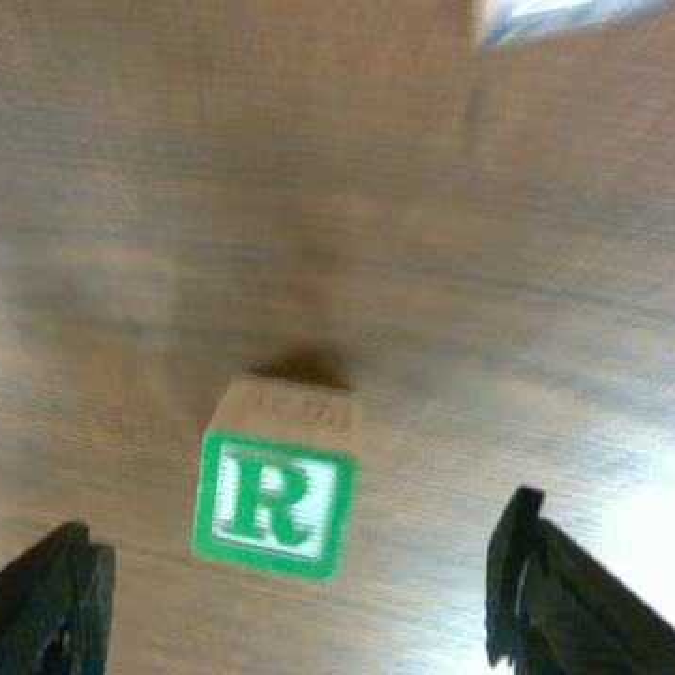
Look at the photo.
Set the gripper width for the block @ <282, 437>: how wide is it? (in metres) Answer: 0.030
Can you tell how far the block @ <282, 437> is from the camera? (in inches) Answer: 4.7
